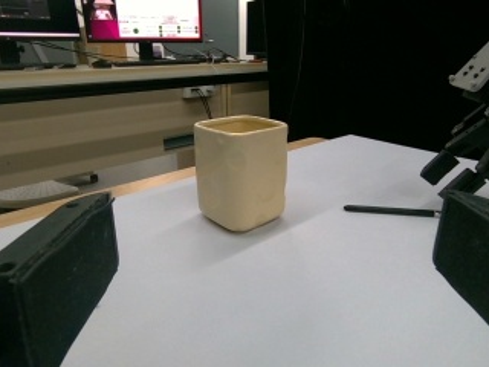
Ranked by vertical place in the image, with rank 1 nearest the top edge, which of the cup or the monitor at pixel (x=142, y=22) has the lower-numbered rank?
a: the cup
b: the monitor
b

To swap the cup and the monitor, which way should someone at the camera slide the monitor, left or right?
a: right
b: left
a

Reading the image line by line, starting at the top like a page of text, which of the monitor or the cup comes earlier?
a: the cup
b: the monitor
b

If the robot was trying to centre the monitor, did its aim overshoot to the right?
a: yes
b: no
a

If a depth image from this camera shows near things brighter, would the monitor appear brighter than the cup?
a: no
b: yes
a

